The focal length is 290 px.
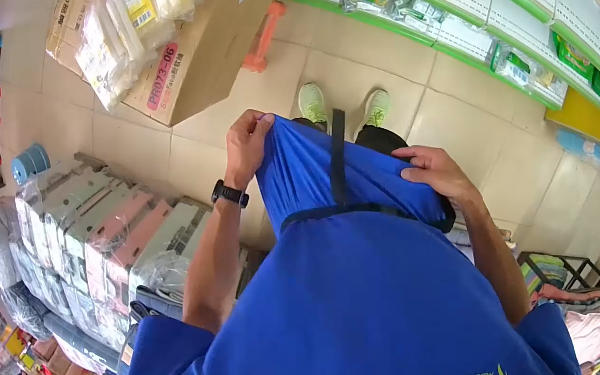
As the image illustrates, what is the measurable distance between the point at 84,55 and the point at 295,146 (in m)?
0.53

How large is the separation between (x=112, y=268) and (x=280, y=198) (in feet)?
3.69

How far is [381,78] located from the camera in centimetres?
132.2

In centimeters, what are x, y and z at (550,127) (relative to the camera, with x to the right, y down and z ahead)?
(172.5, -36.5, 143.4)

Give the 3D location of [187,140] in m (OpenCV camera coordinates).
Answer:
(-0.621, -0.244, 1.504)

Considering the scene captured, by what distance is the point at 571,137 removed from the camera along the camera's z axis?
3.887ft

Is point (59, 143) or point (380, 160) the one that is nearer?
point (380, 160)

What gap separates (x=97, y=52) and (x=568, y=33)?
1.07 m

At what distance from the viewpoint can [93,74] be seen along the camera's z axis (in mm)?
490

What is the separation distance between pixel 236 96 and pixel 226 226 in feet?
3.69

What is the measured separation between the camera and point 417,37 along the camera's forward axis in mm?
1101

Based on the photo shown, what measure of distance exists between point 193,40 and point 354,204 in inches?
16.60

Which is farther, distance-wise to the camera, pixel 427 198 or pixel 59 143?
pixel 59 143

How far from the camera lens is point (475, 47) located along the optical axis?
1.06 m

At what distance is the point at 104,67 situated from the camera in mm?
424

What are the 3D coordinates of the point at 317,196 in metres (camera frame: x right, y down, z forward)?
(0.028, 0.014, 0.461)

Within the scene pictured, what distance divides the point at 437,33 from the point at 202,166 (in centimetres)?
133.6

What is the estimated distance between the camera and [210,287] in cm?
41.6

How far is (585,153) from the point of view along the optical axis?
115.4 cm

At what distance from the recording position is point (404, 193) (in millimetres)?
463
